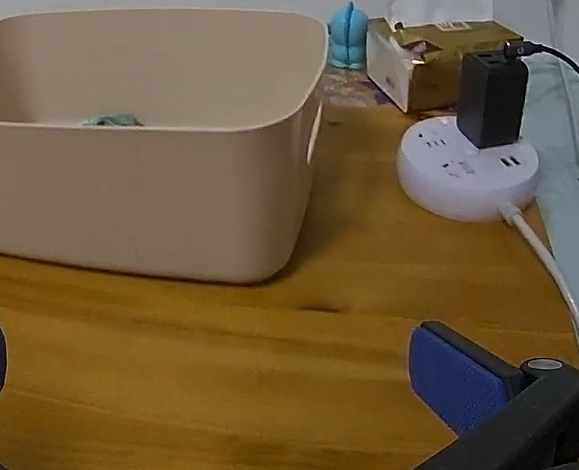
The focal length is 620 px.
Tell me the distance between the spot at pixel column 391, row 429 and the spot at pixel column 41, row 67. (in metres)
roughly 0.422m

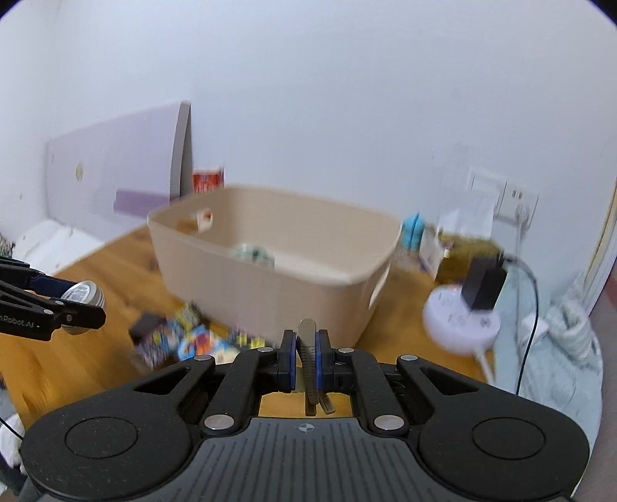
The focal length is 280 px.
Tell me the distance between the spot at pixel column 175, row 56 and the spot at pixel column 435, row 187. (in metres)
roughly 0.860m

